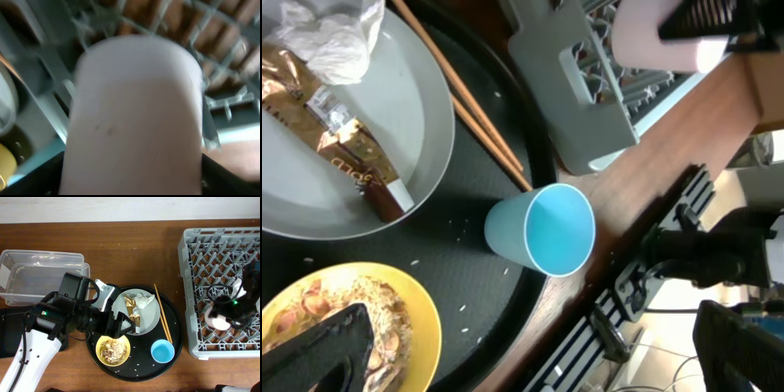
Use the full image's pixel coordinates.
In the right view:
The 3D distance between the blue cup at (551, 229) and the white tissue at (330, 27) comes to 239 millimetres.
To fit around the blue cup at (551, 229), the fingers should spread 100 millimetres.
